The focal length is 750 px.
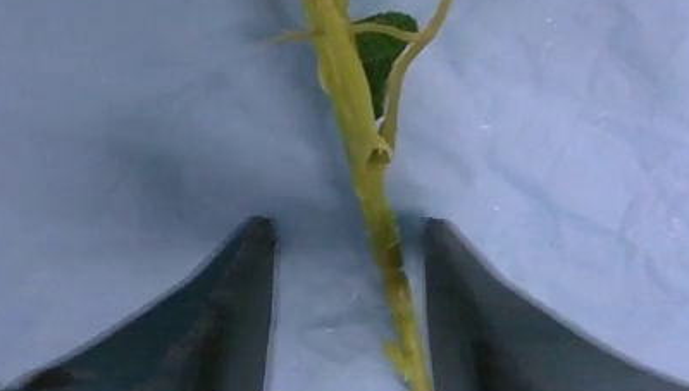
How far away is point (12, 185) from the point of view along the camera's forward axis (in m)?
0.143

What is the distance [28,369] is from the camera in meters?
0.158

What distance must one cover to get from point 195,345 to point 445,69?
0.254ft

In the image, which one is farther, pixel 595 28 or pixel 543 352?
pixel 595 28

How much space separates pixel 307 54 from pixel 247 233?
0.114 feet

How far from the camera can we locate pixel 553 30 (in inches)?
5.48

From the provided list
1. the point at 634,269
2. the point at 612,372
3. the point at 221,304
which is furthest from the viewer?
the point at 634,269

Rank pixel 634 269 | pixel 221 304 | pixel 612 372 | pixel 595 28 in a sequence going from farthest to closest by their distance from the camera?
pixel 634 269 → pixel 595 28 → pixel 221 304 → pixel 612 372

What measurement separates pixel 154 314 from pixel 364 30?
0.197ft

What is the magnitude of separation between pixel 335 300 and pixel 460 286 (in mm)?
56

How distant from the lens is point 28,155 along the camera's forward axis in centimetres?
14.1

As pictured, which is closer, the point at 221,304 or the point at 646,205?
the point at 221,304

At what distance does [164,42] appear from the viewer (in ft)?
0.443

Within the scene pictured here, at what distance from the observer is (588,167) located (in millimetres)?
151

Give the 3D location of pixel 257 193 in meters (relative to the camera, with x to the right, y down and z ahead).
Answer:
(-0.017, -0.001, 0.148)

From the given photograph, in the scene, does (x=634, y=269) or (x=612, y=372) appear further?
(x=634, y=269)

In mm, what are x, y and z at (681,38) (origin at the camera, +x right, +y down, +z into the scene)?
(65, -30, 142)

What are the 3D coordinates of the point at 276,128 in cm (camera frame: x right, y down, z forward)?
(-1.3, -1.3, 14.3)

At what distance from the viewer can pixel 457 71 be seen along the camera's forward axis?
14.1 cm

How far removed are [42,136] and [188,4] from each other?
0.125 feet

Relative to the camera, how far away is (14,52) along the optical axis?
0.134 m

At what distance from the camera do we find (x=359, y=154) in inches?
5.34

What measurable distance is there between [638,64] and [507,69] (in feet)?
0.086
